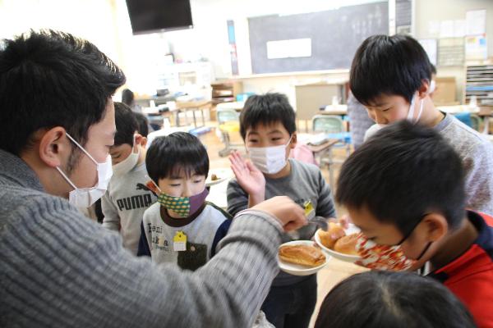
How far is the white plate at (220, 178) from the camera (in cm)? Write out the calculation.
Endpoints: (205, 182), (232, 173)
True size ≈ 25.5 cm
Apparent size = sqrt((232 - 205)^2 + (182 - 173)^2) = 28 px
Focal length ≈ 360 px
Distance = focal length * true size / apparent size = 360 * 25.5 / 28 = 327.9 cm
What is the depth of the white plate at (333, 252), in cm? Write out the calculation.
Endpoints: (315, 233), (358, 232)
True size ≈ 17.6 cm
Apparent size = sqrt((358 - 315)^2 + (233 - 232)^2) = 43 px
Distance = focal length * true size / apparent size = 360 * 17.6 / 43 = 147.3 cm
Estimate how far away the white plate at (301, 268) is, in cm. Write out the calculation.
Endpoints: (279, 258), (330, 258)
True size ≈ 20.4 cm
Apparent size = 330 - 279 = 51 px
Distance = focal length * true size / apparent size = 360 * 20.4 / 51 = 144.0 cm
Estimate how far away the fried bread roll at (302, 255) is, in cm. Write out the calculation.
Endpoints: (278, 251), (325, 259)
True size ≈ 20.3 cm
Apparent size = sqrt((325 - 278)^2 + (259 - 251)^2) = 48 px
Distance = focal length * true size / apparent size = 360 * 20.3 / 48 = 152.2 cm
